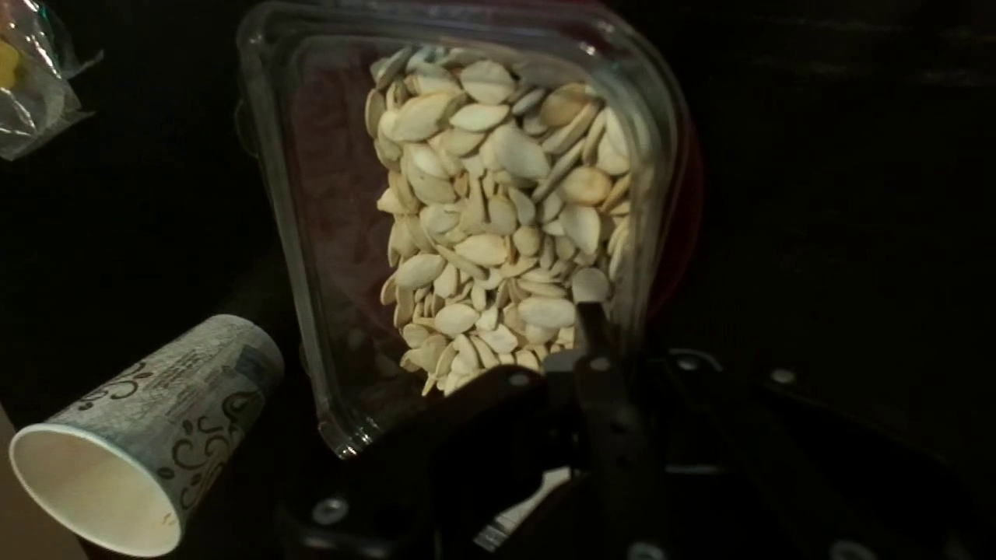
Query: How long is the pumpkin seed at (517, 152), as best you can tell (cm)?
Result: 2.0
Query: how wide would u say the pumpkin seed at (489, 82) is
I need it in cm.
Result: 1.4
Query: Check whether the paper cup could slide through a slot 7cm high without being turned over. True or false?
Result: False
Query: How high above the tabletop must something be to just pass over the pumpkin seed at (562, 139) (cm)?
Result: 8.3
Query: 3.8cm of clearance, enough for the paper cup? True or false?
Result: False
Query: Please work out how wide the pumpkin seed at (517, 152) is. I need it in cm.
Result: 1.2
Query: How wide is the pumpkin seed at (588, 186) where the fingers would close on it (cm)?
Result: 1.3
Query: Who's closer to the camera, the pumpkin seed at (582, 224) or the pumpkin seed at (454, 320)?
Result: pumpkin seed at (582, 224)
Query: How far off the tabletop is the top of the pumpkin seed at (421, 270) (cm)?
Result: 8.4
